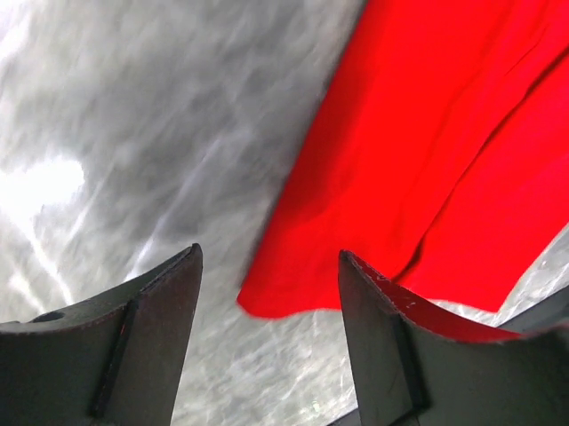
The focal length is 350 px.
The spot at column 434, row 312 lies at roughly 8.2 cm from the camera.
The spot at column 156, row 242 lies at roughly 15.5 cm from the camera.
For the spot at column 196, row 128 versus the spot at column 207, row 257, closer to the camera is the spot at column 196, row 128.
